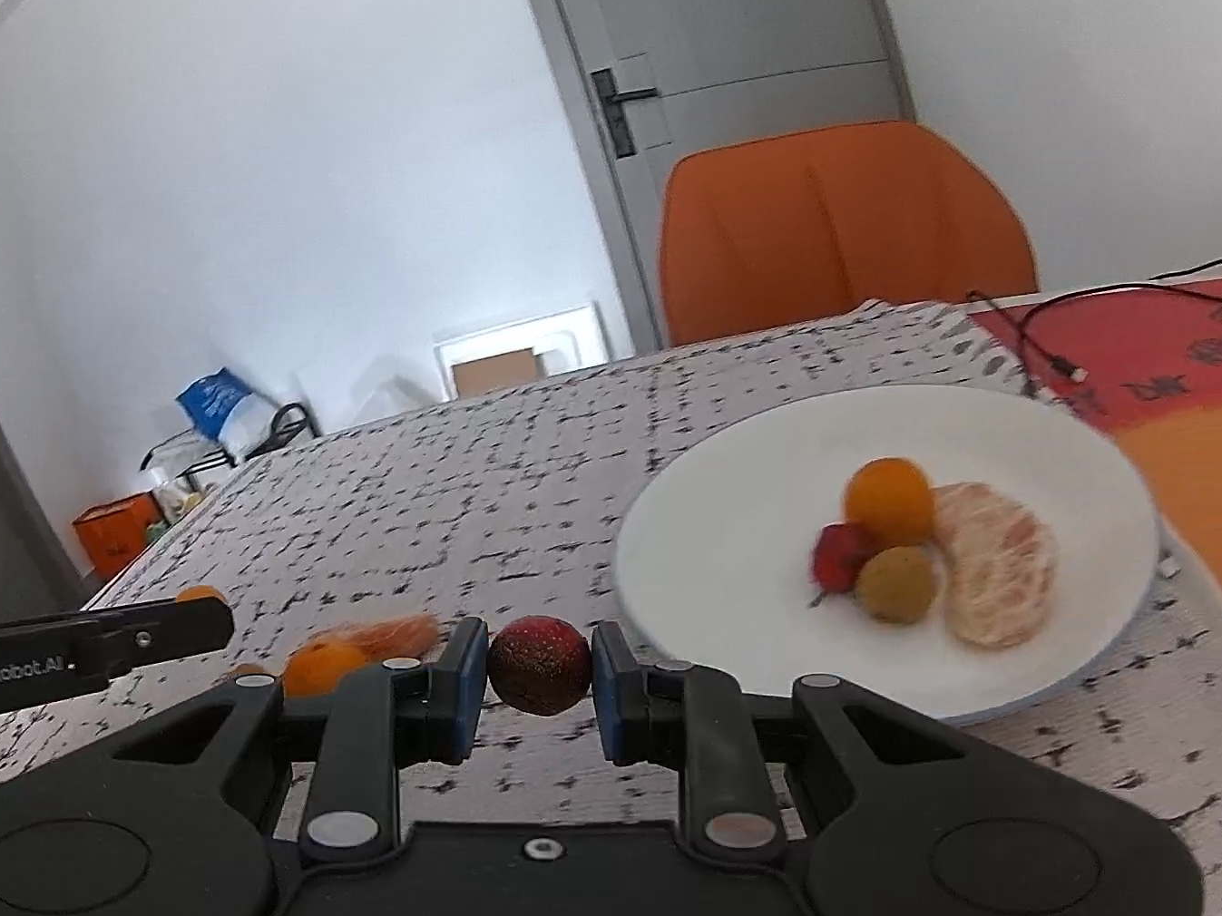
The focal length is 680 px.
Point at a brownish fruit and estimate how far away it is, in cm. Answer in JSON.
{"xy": [895, 585], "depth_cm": 20.2}
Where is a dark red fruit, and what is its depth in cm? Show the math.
Pixel: (540, 666)
Edges: (539, 616), (539, 716)
Size in pixels = 716 - 616 = 100 px
Physical size ≈ 1.9 cm
Depth = focal length × physical size / size in pixels = 680 × 1.9 / 100 = 12.9 cm
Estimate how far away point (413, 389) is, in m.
1.924
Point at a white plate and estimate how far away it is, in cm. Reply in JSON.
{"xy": [707, 510], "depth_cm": 27.8}
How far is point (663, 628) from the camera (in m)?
0.205
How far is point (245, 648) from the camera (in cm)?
33.1
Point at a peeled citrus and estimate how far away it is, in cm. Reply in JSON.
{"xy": [995, 563], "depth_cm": 19.2}
